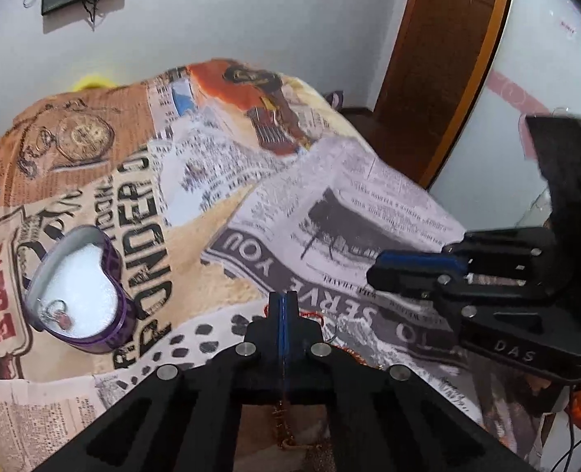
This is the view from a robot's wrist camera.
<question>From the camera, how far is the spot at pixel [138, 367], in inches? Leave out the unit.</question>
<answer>5.3</answer>
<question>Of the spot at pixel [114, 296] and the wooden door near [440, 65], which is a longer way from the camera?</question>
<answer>wooden door near [440, 65]</answer>
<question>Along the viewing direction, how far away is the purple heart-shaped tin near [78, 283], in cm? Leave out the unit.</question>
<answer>14.6</answer>
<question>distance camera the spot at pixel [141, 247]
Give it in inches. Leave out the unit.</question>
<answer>7.9</answer>
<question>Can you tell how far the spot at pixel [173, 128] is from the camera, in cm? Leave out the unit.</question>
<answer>31.9</answer>
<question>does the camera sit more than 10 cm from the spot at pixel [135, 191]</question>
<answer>yes</answer>
